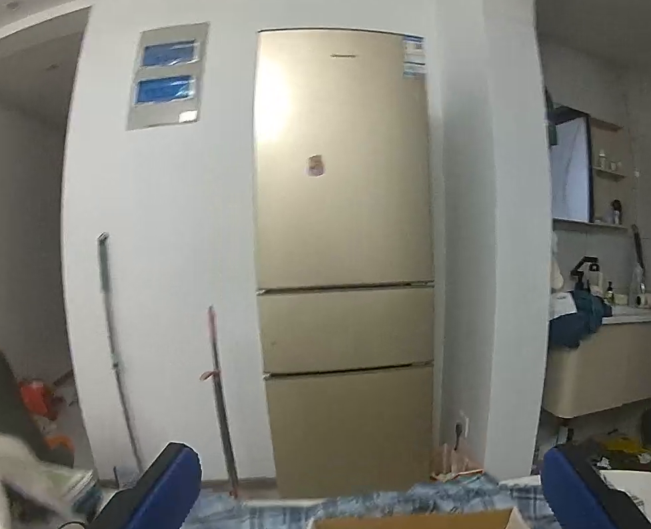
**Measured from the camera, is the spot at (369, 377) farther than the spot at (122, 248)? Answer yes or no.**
No.

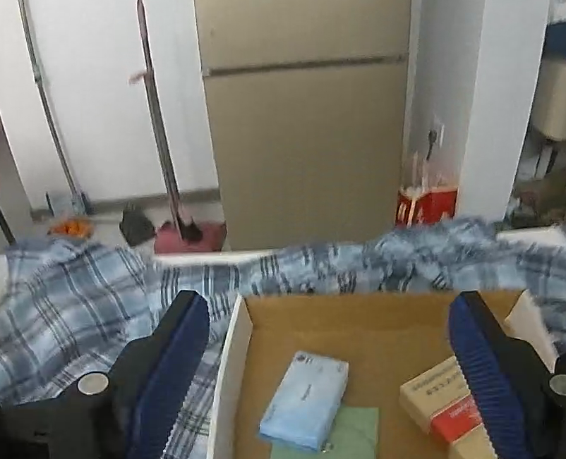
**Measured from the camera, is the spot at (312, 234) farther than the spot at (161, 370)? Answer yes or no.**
Yes.

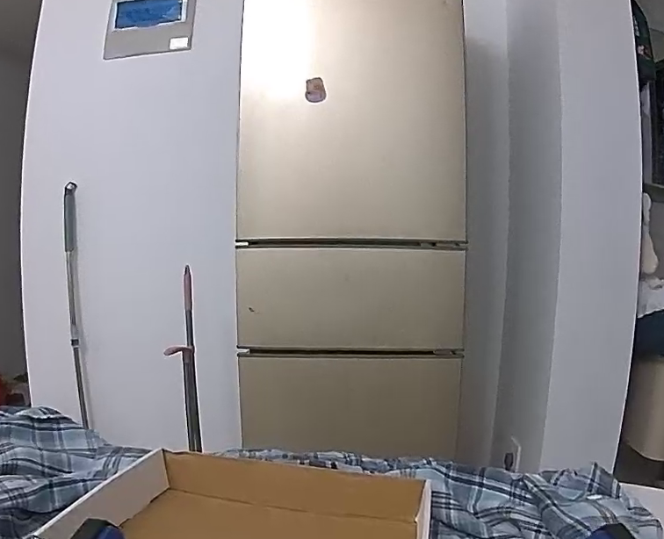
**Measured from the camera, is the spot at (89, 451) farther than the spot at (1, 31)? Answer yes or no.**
No.

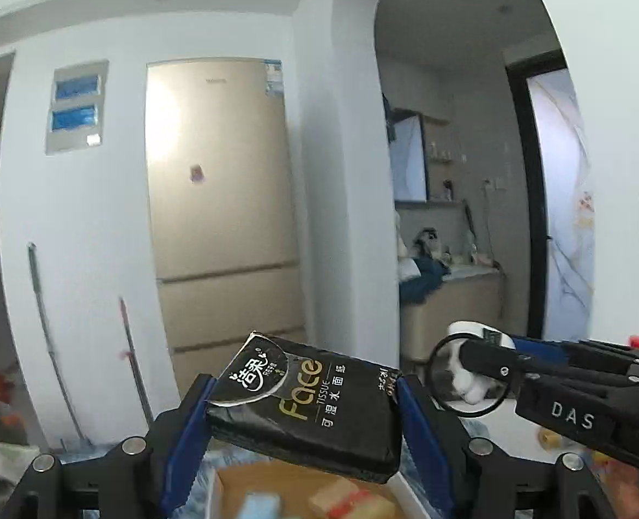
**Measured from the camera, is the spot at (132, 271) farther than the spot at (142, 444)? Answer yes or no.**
Yes.

